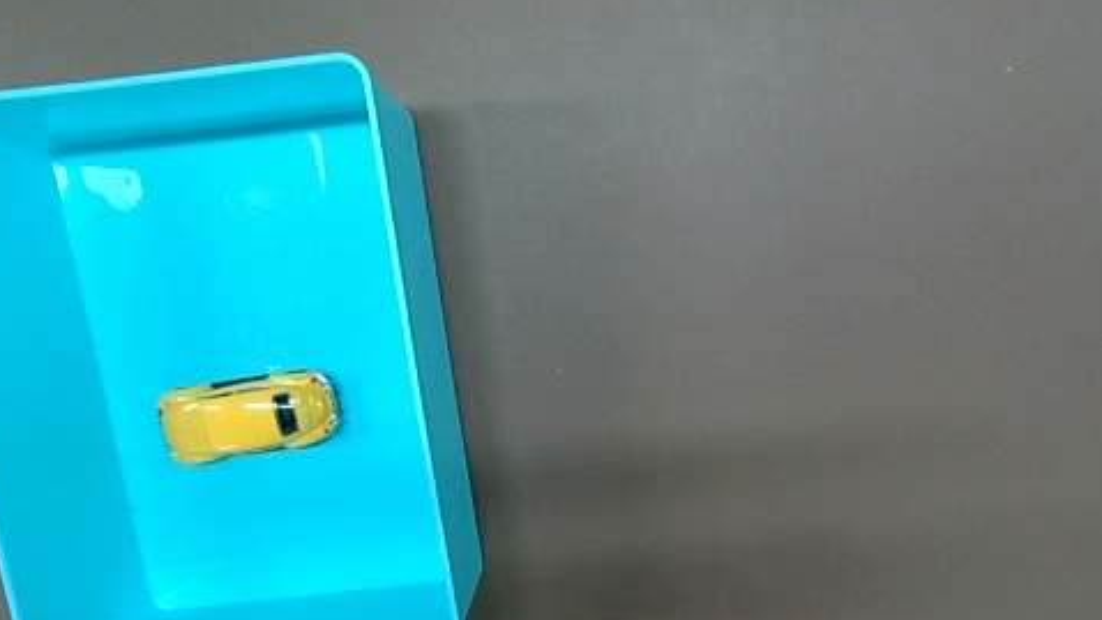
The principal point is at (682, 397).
[request] Find the yellow beetle car in the camera frame (x forward, y left, z up) and report its coordinates in mm.
[reply] 523, 271, -14
